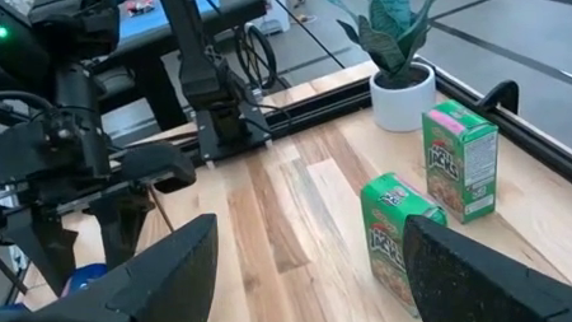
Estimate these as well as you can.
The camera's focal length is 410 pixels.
Any idea how wide the green cereal box seen at (460, 135) is? Roughly is fine.
79 millimetres
How far off is the potted plant from whoever took this picture? Roughly is fine.
601 millimetres
Longest side of the green cereal box seen at (460, 135) — how long? Roughly is fine.
135 millimetres
